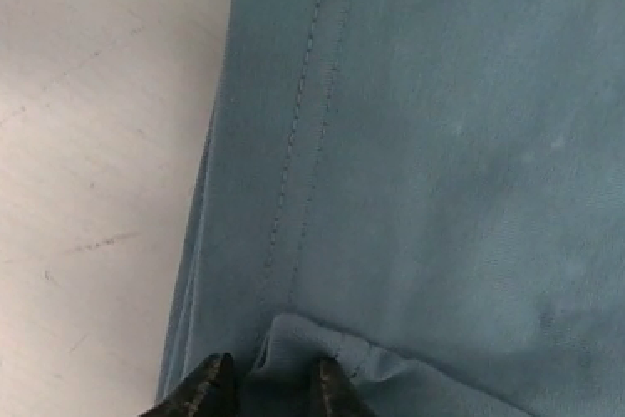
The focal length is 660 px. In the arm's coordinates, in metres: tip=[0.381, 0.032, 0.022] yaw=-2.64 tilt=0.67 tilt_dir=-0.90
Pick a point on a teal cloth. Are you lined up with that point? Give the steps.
Teal cloth: at (520, 175)
Spot straight below the gripper: (270, 373)
Gap right in the picture ≈ 0.051 m
Gap up in the picture ≈ 0.044 m
Picture right, in the arm's axes = (cos(yaw), sin(yaw)) = (cos(-2.64), sin(-2.64)) = (-0.877, -0.481)
Picture up, in the arm's axes = (-sin(yaw), cos(yaw)) = (0.481, -0.877)
Move = gap right · picture right + gap up · picture up = 0.051 · (-0.877, -0.481) + 0.044 · (0.481, -0.877) = (-0.024, -0.063) m
Target = tip + move = (0.381, 0.032) + (-0.024, -0.063) = (0.357, -0.031) m
Distance to move = √((-0.024)² + (-0.063)²) = 0.067 m
Lined up (within 0.02 m)? 0.067 ≥ 0.02, so no
